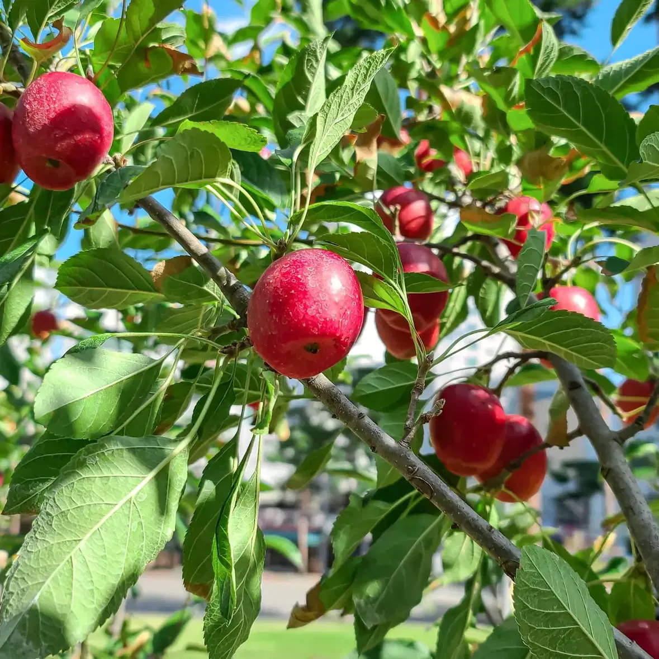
What's the distance to the brown leaf at x=176, y=60 from the camera position?
A: 29.0 centimetres
B: 60.4 centimetres
B
What's the distance to the green leaf at x=207, y=520 from the camera position?
A: 52.0 centimetres
B: 391.1 centimetres
C: 101.9 centimetres
D: 199.6 centimetres
A
What's the distance to the ripe red apple at x=305, y=312 from the camera position?
A: 93.6 centimetres
B: 402.7 centimetres
C: 45.1 centimetres
D: 194.2 centimetres
C
What's the distance to the cluster of apples at x=486, y=441 from the camera position?
A: 201.7 centimetres
B: 35.3 centimetres
C: 63.1 centimetres
D: 112.8 centimetres
C
What's the distance to the spot at x=197, y=564 from the camera position?
A: 27.4 centimetres
B: 52.8 centimetres
B
What's the distance to the spot at x=86, y=289 from the camera position?
A: 93.5 centimetres
B: 55.1 centimetres
B
What distance is the spot at x=65, y=97 from the camera at?
A: 50.7 centimetres
B: 34.2 centimetres
C: 15.6 centimetres
D: 23.1 centimetres
A
